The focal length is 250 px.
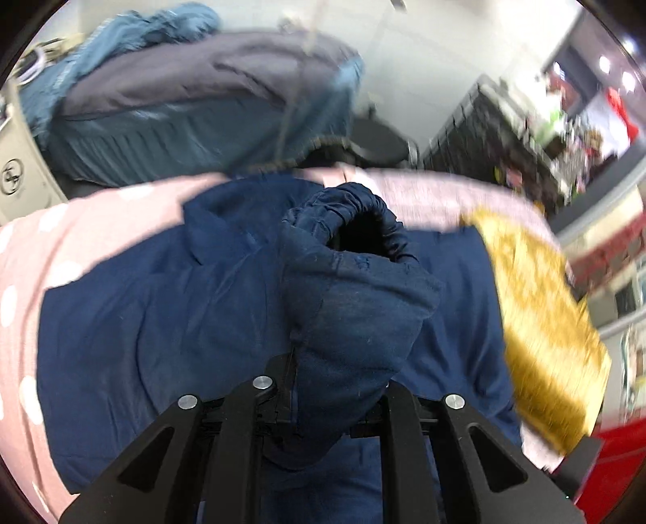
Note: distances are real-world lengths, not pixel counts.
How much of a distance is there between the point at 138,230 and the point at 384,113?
4.143 ft

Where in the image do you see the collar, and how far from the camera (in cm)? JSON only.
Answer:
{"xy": [214, 238], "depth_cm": 25.6}

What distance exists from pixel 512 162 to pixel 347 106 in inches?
21.87

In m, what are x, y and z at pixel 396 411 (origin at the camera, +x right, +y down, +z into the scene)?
(0.022, 0.042, 0.062)

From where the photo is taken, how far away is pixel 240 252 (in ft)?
0.86

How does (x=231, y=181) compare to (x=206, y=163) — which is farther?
(x=206, y=163)

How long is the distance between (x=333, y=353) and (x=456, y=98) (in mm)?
1324

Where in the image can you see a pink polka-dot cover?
[61, 242]

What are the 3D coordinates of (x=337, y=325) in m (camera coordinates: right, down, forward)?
(0.004, 0.016, 0.069)

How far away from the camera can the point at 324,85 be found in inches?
19.68

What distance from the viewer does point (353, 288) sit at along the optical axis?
2.83 inches

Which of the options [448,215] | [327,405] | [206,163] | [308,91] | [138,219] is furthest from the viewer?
[206,163]

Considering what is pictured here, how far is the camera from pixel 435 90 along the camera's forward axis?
86.1 centimetres

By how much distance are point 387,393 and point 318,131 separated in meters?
0.79

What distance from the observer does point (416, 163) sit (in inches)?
44.28

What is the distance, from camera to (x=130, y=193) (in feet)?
0.97

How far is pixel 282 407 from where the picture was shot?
6.8cm

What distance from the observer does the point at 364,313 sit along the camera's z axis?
0.231 ft
